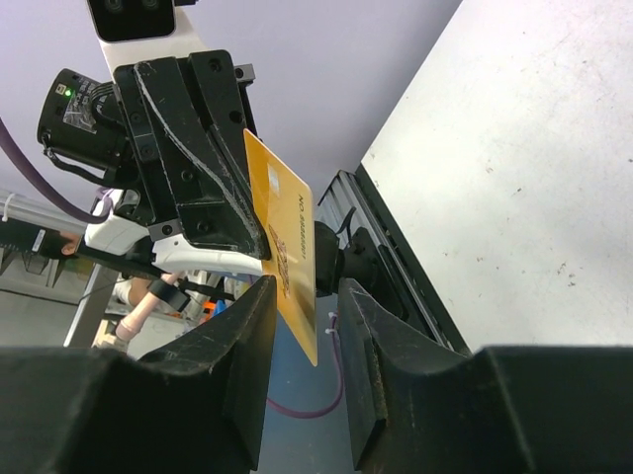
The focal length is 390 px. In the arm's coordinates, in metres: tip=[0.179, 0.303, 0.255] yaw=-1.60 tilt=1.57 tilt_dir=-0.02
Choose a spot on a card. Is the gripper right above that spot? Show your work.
Card: at (282, 227)
Spot straight below the gripper: right of the image
Gap right in the image ~ 0.010 m, after correcting for the viewing angle (in raw pixels, the point is left of the landing spot)
Gap up in the image ~ 0.013 m
Image right, in the arm's axes = (cos(yaw), sin(yaw)) = (cos(-1.60), sin(-1.60)) = (-0.029, -1.000)
Image up, in the arm's axes = (-sin(yaw), cos(yaw)) = (1.000, -0.029)
Move = gap right * image right + gap up * image up = 0.010 * (-0.029, -1.000) + 0.013 * (1.000, -0.029) = (0.013, -0.010) m
Target = tip + move = (0.179, 0.303) + (0.013, -0.010) = (0.192, 0.293) m
Distance to move = sqrt(0.013**2 + (-0.010)**2) = 0.016 m
Lined up (within 0.02 m)? 0.016 < 0.02, so yes
